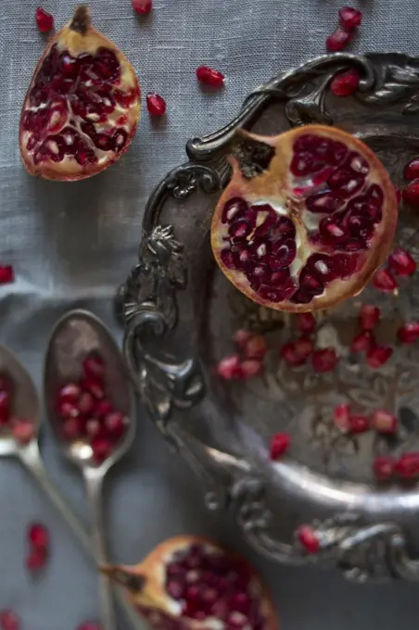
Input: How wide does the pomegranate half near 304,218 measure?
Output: approximately 8.0 cm
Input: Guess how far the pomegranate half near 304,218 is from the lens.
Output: approximately 42.7 cm
